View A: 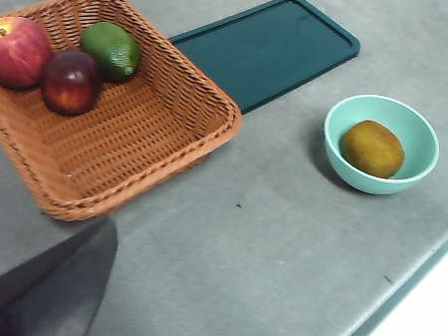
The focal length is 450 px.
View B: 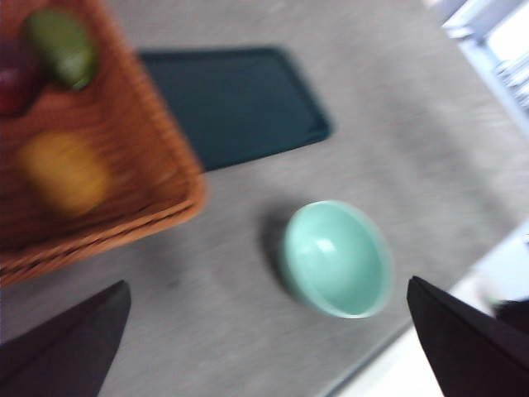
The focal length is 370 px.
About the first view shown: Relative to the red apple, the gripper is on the right.
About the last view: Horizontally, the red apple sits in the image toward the left.
